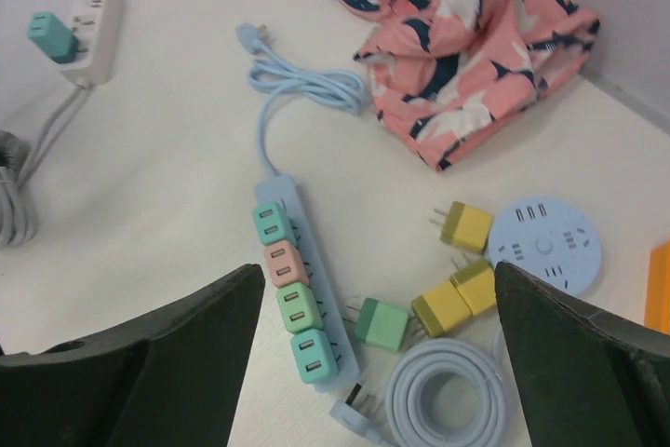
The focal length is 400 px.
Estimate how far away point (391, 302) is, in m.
0.41
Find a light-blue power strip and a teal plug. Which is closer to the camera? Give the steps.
Light-blue power strip: at (274, 190), depth ≈ 43.6 cm
Teal plug: at (50, 34), depth ≈ 49.7 cm
Depths: 43.6 < 49.7
Closer to the camera: light-blue power strip
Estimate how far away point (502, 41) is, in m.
0.44
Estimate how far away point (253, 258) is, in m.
0.44
